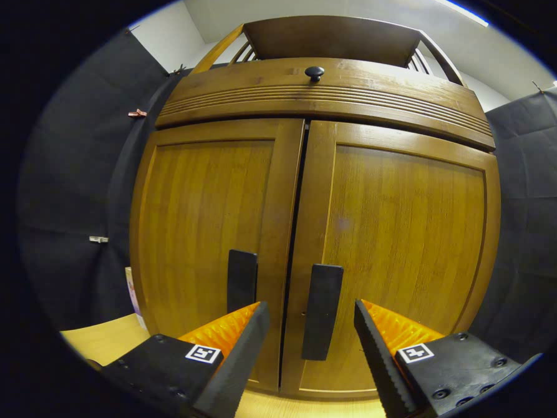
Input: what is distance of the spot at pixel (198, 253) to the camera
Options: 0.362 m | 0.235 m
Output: 0.235 m
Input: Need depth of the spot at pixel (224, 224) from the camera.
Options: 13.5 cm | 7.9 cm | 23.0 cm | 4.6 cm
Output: 23.0 cm
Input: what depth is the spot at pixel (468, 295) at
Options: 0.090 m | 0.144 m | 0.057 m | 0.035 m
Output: 0.144 m
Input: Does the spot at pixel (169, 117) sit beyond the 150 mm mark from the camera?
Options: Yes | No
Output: Yes
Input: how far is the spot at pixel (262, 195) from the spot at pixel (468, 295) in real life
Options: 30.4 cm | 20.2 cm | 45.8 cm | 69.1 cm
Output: 30.4 cm
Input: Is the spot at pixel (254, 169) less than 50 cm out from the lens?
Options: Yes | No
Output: Yes
